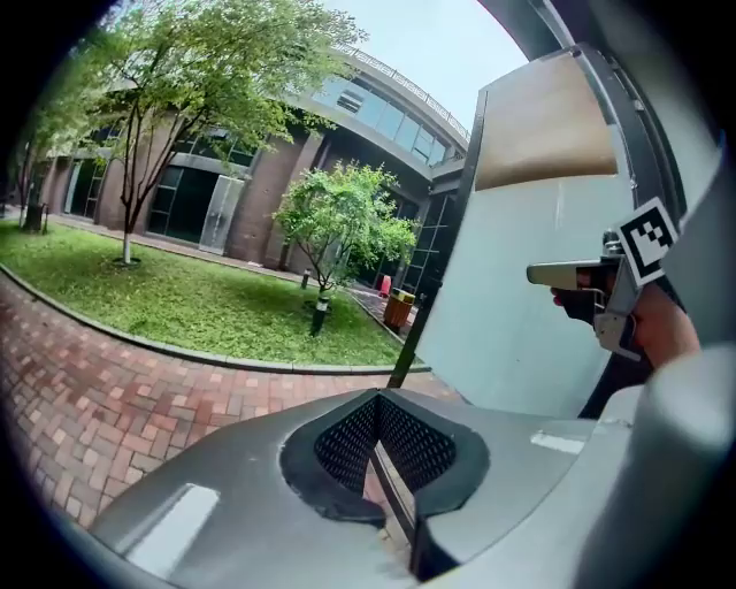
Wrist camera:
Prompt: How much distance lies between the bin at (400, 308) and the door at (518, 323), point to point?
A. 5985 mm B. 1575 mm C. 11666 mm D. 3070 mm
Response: D

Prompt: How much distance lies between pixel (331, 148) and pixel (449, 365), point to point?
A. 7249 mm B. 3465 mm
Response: A

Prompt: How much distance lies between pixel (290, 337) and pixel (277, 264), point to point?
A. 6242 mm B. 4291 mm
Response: B

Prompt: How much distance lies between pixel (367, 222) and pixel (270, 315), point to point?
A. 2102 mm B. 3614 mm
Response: A

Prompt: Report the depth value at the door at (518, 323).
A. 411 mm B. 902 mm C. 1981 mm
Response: A

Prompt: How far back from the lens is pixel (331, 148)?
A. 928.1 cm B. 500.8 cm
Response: B

